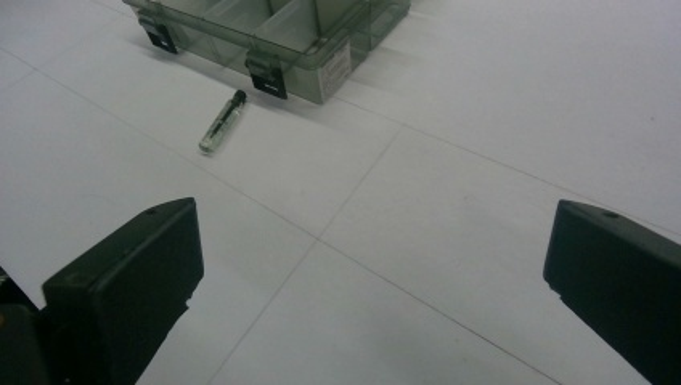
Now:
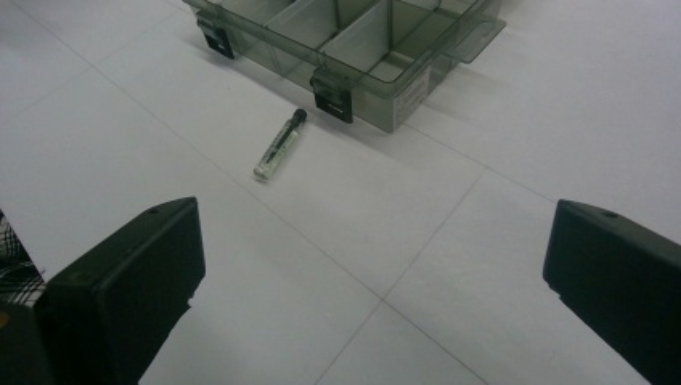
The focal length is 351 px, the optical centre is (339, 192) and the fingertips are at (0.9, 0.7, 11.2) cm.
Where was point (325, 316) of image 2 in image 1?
[268, 258]
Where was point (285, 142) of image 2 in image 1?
[227, 119]
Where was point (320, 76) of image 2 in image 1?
[253, 57]
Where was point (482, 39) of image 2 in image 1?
[392, 19]
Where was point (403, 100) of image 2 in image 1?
[328, 72]
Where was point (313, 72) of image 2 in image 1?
[247, 55]
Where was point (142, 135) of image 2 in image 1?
[91, 127]
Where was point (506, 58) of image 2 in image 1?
[420, 38]
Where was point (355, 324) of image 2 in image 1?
[294, 261]
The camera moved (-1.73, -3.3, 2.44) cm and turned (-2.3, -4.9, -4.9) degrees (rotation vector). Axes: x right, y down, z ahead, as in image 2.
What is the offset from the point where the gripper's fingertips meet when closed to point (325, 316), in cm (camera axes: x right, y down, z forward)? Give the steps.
In image 1: (268, 258)
Lens distortion: small
With the camera's turn undone = (268, 258) rotated by (2.3, 4.9, 4.9) degrees = (294, 238)
Parallax in y = 238 - 316 = -78 px
Pixels from centre = 238 - 192 = 46 px
Depth = (focal length × move down - pixels from centre × move ahead) / parallax = (351 × (-3.3) - 46 × 2.44) / (-78) = (-1158.3 - 112.24) / (-78) = -1270.54 / (-78) = 16.3 cm
Right of the camera = (x - centre x) × depth / focal length = (325 - 339) × 16.3 / 351 = -0.7 cm
Down from the camera = (y - centre y) × depth / focal length = (316 - 192) × 16.3 / 351 = 5.8 cm
Offset = (right, down, depth) - fingertips = (-0.7, 5.8, 16.3) - (0.9, 0.7, 11.2) = (-1.6, 5.1, 5.1) cm
Between the fingers? no
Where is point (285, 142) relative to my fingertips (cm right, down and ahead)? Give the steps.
In image 1: (227, 119)
Lens distortion: small
With the camera's turn undone = (227, 119) rotated by (2.3, 4.9, 4.9) degrees = (265, 98)
Parallax in y = 98 - 142 = -44 px
Pixels from centre = 98 - 192 = -94 px
Depth = (focal length × move down - pixels from centre × move ahead) / parallax = (351 × (-3.3) - (-94) × 2.44) / (-44) = (-1158.3 - (-229.36)) / (-44) = -928.94 / (-44) = 21.1 cm
Right of the camera = (x - centre x) × depth / focal length = (285 - 339) × 21.1 / 351 = -3.2 cm
Down from the camera = (y - centre y) × depth / focal length = (142 - 192) × 21.1 / 351 = -3.0 cm
Offset = (right, down, depth) - fingertips = (-3.2, -3.0, 21.1) - (0.9, 0.7, 11.2) = (-4.1, -3.7, 9.9) cm
Between the fingers? no
